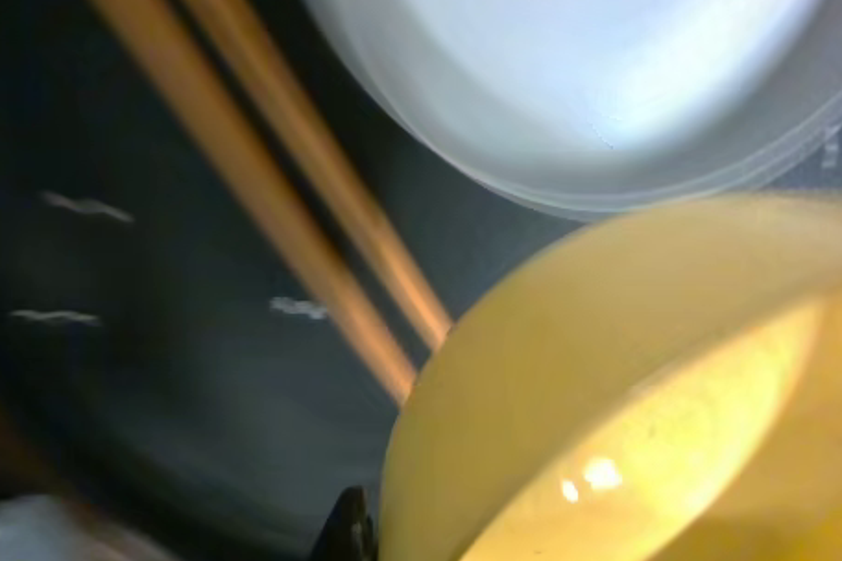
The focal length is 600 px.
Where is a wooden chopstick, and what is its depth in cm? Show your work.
Pixel: (194, 109)
Edges: (231, 191), (272, 160)
Size in pixels = √((272 - 231)² + (191 - 160)²) = 51 px
True size ≈ 1.6 cm
Depth = focal length · true size / size in pixels = 600 · 1.6 / 51 = 18.8 cm
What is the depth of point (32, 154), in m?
0.18
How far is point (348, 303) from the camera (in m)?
0.20
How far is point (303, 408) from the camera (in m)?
0.22
